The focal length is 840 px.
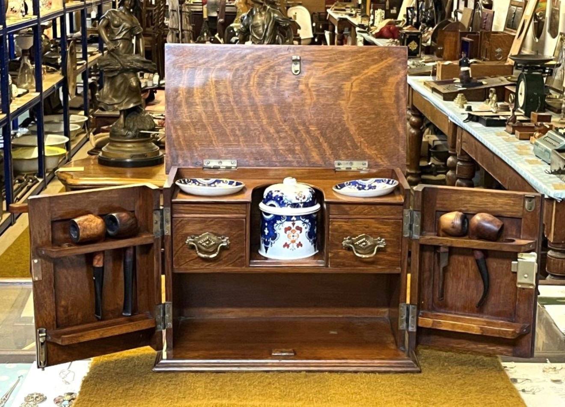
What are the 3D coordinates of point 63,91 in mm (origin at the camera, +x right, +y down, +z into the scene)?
(-1750, -896, 6699)

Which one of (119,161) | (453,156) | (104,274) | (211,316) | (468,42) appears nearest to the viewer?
(104,274)

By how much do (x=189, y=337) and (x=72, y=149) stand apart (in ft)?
17.6

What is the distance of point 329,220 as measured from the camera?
5.62 feet

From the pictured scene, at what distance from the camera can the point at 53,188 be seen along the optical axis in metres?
5.89

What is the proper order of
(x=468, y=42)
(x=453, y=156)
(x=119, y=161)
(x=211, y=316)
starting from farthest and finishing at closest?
(x=468, y=42) → (x=453, y=156) → (x=119, y=161) → (x=211, y=316)

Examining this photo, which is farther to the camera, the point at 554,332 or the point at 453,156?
the point at 453,156

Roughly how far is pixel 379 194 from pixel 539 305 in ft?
1.72

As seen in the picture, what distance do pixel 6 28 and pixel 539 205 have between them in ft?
13.4

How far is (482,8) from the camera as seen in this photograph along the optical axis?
7023 millimetres

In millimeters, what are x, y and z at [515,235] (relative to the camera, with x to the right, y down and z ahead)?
(455, 62, 1640)

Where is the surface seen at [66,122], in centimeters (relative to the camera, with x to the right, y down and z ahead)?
(-177, -67, 688)

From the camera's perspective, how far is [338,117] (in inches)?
75.8

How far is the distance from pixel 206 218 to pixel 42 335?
39cm

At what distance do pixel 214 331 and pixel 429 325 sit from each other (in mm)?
489

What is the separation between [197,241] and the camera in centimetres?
169

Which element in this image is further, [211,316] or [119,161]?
[119,161]

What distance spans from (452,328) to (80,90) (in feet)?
24.3

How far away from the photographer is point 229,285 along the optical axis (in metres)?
1.96

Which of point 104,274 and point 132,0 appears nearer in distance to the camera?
point 104,274

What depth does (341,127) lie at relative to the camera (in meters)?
1.93

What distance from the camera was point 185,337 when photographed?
1838mm

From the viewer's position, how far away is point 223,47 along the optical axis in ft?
6.27
